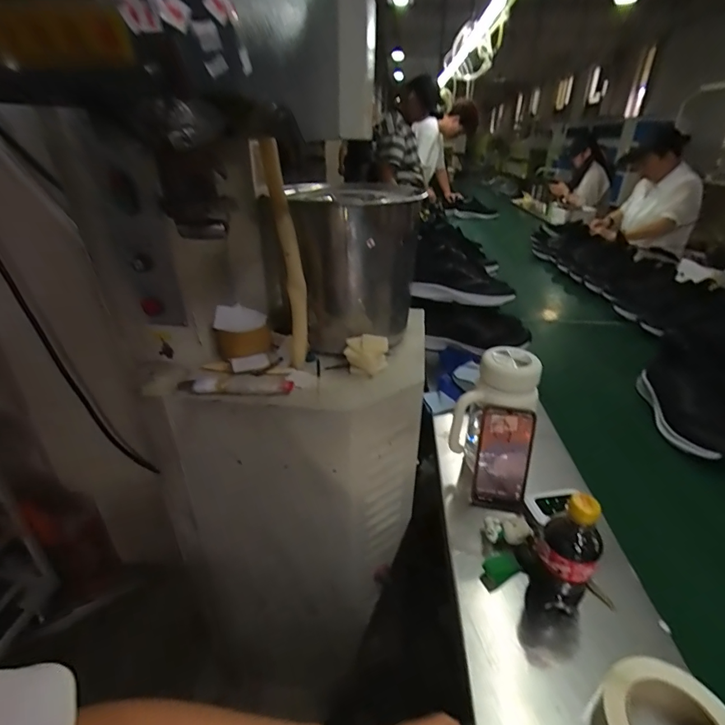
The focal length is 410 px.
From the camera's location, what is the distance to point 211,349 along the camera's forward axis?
2.188 feet

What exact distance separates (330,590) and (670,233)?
86.01 inches

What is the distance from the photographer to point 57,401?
41.98 inches

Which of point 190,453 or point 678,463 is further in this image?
point 678,463

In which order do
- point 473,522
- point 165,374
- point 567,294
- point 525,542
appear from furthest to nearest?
point 567,294, point 473,522, point 165,374, point 525,542

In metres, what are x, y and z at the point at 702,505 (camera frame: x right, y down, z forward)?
(0.597, 0.251, 0.716)

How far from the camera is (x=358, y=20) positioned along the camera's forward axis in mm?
399

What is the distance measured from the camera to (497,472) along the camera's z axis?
0.622 metres

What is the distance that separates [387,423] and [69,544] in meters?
1.245

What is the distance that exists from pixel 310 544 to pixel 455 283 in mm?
692

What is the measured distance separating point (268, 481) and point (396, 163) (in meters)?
2.020

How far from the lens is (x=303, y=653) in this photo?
84.9 cm

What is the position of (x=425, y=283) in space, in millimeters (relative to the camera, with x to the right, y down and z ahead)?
(161, -203, 1044)

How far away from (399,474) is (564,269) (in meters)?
1.421

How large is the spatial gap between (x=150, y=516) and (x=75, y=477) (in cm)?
24.3

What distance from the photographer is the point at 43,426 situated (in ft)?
3.591

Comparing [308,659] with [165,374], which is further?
[308,659]

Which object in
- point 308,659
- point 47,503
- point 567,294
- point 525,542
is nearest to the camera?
point 525,542

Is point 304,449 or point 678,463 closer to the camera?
point 304,449

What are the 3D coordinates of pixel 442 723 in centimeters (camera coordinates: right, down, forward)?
(7.9, 35.4, 40.0)

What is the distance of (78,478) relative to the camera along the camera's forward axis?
1.189 m

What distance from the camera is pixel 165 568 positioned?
1.273 metres

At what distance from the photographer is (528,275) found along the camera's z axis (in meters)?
1.954
